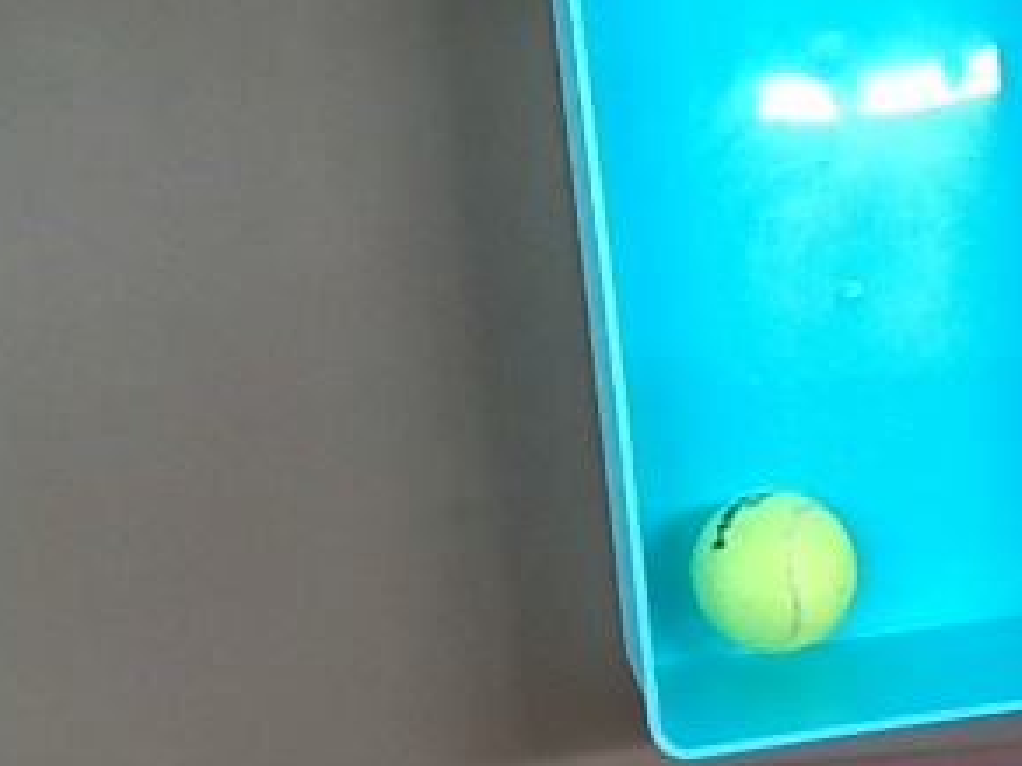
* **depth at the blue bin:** 56.6 centimetres
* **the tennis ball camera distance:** 53.2 centimetres
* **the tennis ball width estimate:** 6.4 centimetres
